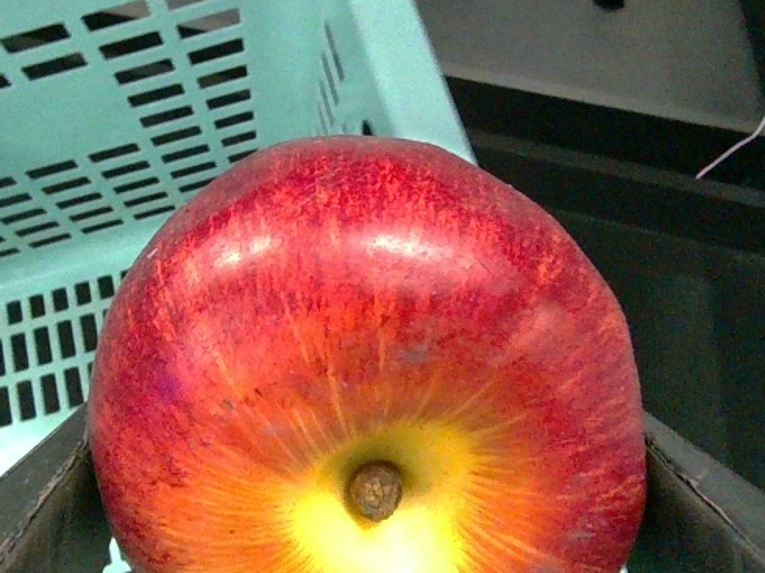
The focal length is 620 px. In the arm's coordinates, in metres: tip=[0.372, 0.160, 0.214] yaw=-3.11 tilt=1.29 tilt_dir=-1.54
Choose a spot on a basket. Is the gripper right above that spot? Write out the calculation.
Basket: at (33, 77)
Where the gripper would land: (358, 410)
Gap right in the picture ≈ -0.120 m
Gap up in the picture ≈ 0.177 m
Picture right, in the arm's axes = (cos(yaw), sin(yaw)) = (cos(-3.11), sin(-3.11)) = (-1.000, -0.032)
Picture up, in the arm's axes = (-sin(yaw), cos(yaw)) = (0.032, -1.000)
Move = gap right · picture right + gap up · picture up = -0.120 · (-1.000, -0.032) + 0.177 · (0.032, -1.000) = (0.126, -0.173) m
Goal = tip + move = (0.372, 0.160) + (0.126, -0.173) = (0.498, -0.013) m
Distance to move = √(0.126² + (-0.173)²) = 0.214 m
Lined up (within 0.02 m)? 0.214 ≥ 0.02, so no
